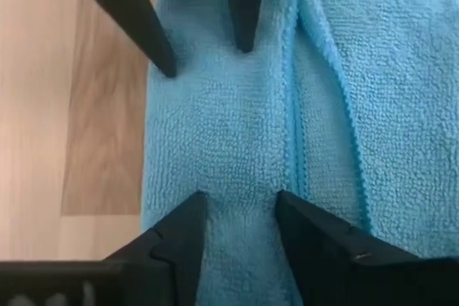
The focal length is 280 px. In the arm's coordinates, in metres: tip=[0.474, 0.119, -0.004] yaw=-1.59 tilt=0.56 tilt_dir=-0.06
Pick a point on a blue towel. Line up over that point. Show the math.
Blue towel: at (326, 117)
Going straight down, the gripper lands at: (242, 201)
Error right in the image: about 0.035 m
Error up in the image: about 0.034 m
Image right, in the arm's axes = (cos(yaw), sin(yaw)) = (cos(-1.59), sin(-1.59)) = (-0.019, -1.000)
Image up, in the arm's axes = (-sin(yaw), cos(yaw)) = (1.000, -0.019)
Move = error right * image right + error up * image up = 0.035 * (-0.019, -1.000) + 0.034 * (1.000, -0.019) = (0.033, -0.036) m
New position = tip + move = (0.474, 0.119) + (0.033, -0.036) = (0.507, 0.083) m
Length of the move = sqrt(0.033^2 + (-0.036)^2) = 0.049 m
Lined up already (within 0.02 m)? 0.049 >= 0.02, so no
